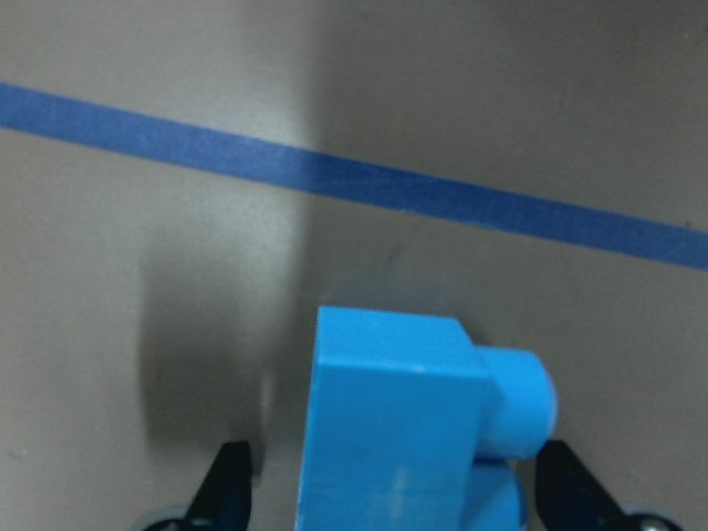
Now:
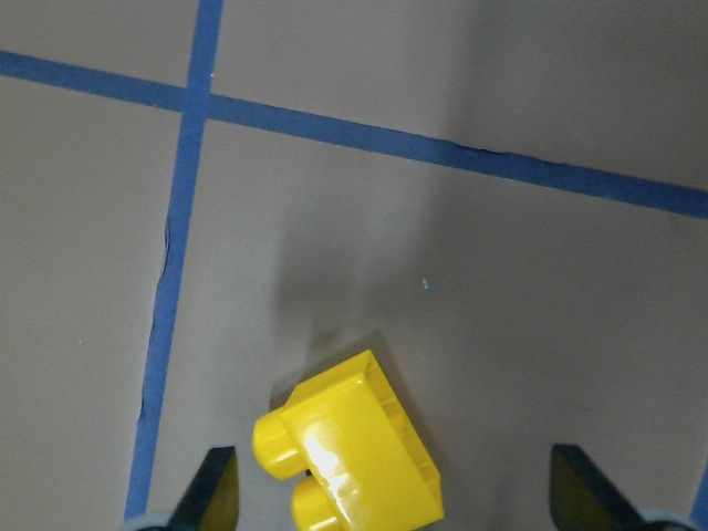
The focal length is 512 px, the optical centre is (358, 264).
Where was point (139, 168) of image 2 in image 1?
out of view
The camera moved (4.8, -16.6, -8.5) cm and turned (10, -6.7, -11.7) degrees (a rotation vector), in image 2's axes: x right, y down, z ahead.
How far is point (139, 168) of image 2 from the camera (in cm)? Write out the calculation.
Same point in image 1: out of view, so can't triangulate
Estimated depth ≈ 19.8 cm
